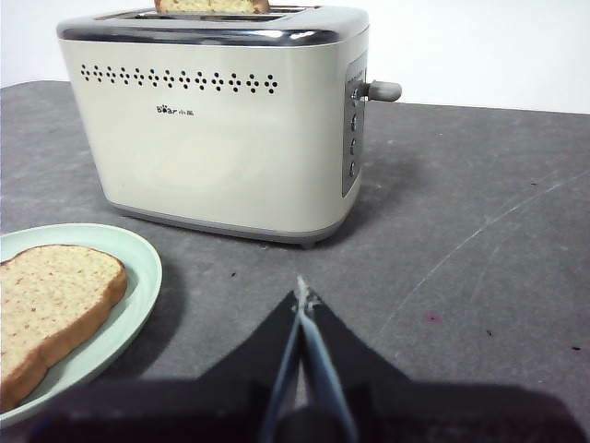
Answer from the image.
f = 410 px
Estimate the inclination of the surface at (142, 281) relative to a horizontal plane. 37°
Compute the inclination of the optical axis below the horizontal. 32°
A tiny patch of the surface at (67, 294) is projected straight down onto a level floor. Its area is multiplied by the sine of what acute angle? 86°
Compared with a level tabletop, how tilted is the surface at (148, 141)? 88°
